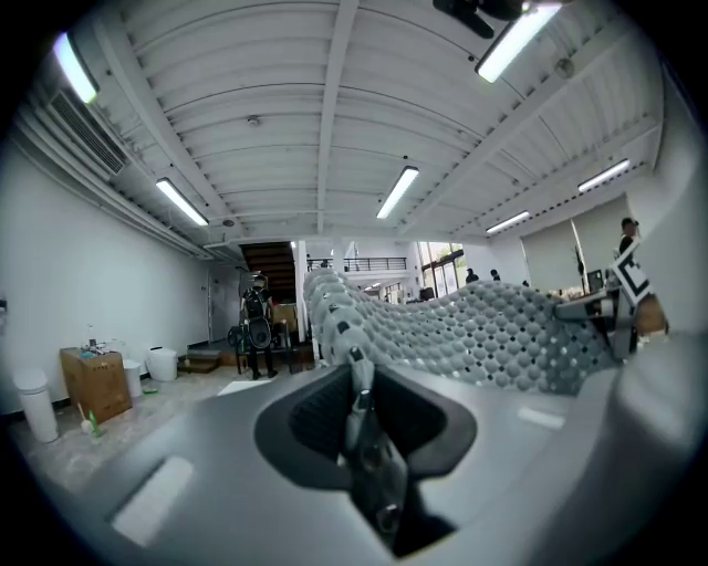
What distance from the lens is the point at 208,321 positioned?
336.2cm

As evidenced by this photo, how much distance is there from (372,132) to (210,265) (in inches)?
186.76

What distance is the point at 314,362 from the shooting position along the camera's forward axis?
289.7 centimetres

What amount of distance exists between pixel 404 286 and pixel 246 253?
14.684ft

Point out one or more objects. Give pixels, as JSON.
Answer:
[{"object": "mat", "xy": [476, 327]}]

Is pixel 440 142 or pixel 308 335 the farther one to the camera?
pixel 308 335

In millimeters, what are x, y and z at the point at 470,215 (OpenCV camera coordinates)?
(2646, -1581, 3414)

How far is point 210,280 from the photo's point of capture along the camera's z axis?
3550 millimetres

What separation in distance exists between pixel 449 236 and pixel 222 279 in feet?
20.48

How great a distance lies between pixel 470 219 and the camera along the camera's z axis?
11.924 ft

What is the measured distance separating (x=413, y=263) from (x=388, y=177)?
3119 mm

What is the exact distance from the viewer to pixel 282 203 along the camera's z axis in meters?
2.56

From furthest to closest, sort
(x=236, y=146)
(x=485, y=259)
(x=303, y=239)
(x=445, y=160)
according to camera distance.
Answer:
1. (x=485, y=259)
2. (x=303, y=239)
3. (x=445, y=160)
4. (x=236, y=146)

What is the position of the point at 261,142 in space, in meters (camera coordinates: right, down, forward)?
(-1.068, -1.520, 1.351)

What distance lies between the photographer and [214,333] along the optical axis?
3.51 metres

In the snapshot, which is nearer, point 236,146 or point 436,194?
point 236,146

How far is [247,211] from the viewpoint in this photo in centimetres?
253.8

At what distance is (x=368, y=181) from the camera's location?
231.3cm
